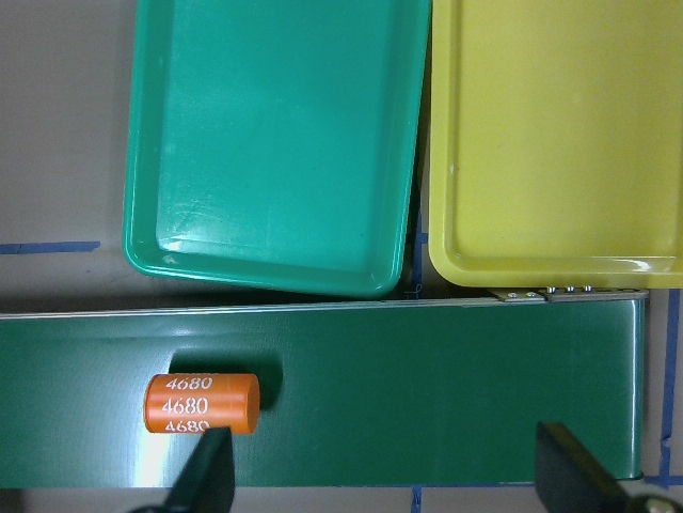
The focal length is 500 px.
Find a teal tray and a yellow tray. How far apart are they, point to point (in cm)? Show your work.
Teal tray: pixel (273, 109), depth ≈ 45.3 cm
Yellow tray: pixel (556, 176), depth ≈ 44.8 cm
Gap across the image ≈ 26.4 cm
Depth gap = 45.3 - 44.8 = 0.5 cm
Total distance = √(gap across the image² + depth gap²) = √(26.4² + 0.5²) = 26.4 cm
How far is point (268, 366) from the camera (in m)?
0.41
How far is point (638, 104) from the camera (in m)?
0.44
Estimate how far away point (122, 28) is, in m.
0.46
